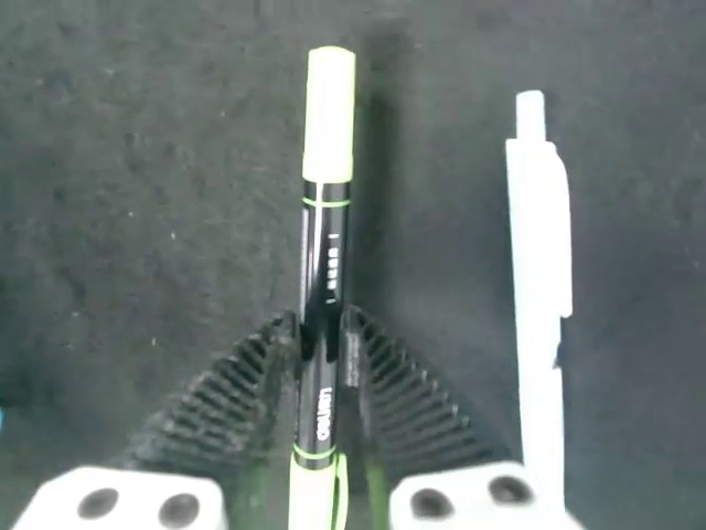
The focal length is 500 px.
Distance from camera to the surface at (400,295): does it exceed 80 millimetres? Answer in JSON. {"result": true}
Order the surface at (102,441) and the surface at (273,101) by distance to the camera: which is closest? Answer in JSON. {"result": "surface at (273,101)"}
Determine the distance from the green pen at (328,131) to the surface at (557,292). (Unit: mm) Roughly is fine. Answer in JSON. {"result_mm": 74}
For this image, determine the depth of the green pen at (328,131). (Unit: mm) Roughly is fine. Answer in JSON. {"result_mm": 109}
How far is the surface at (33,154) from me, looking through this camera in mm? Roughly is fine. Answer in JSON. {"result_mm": 127}
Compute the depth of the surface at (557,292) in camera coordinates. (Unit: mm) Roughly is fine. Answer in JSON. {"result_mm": 133}
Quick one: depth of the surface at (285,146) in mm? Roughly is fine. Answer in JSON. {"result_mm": 125}
